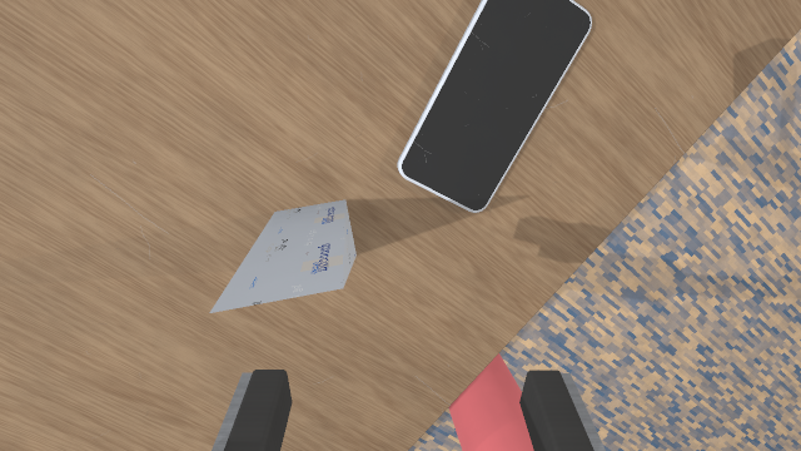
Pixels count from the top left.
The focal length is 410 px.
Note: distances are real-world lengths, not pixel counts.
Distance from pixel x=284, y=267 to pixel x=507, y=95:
17.4 centimeters
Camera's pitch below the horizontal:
71 deg
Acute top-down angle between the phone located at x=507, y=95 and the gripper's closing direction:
63 deg
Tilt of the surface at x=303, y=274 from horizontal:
90 deg
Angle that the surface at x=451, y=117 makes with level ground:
0 deg
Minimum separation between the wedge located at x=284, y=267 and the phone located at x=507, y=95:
4.0 centimeters
